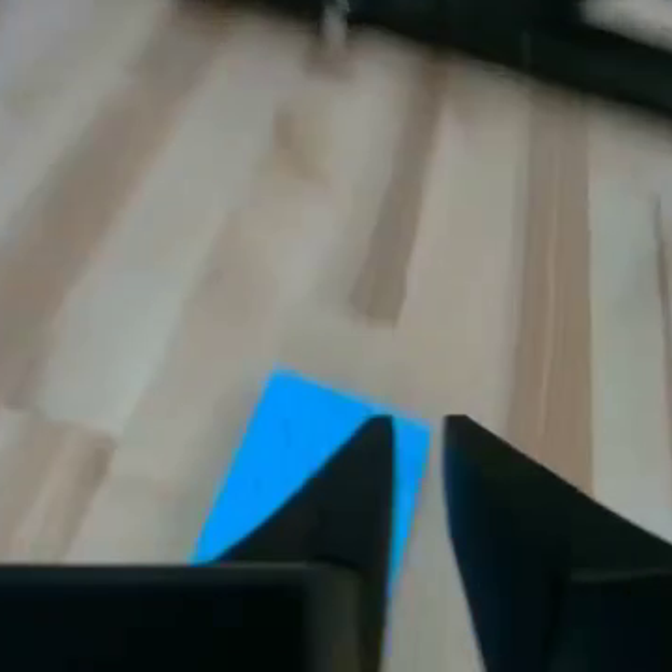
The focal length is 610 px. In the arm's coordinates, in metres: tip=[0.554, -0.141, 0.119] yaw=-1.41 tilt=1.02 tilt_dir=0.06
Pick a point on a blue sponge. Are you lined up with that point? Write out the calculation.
Blue sponge: at (297, 448)
Spot straight below the gripper: (341, 609)
Error right in the picture ≈ -0.019 m
Error up in the picture ≈ 0.045 m
Picture right, in the arm's axes = (cos(yaw), sin(yaw)) = (cos(-1.41), sin(-1.41)) = (0.160, -0.987)
Picture up, in the arm's axes = (-sin(yaw), cos(yaw)) = (0.987, 0.160)
Move = error right × picture right + error up × picture up = -0.019 × (0.160, -0.987) + 0.045 × (0.987, 0.160) = (0.041, 0.026) m
Target = tip + move = (0.554, -0.141) + (0.041, 0.026) = (0.595, -0.115) m
Length of the move = √(0.041² + 0.026²) = 0.049 m
Lined up (within 0.02 m)? 0.049 ≥ 0.02, so no
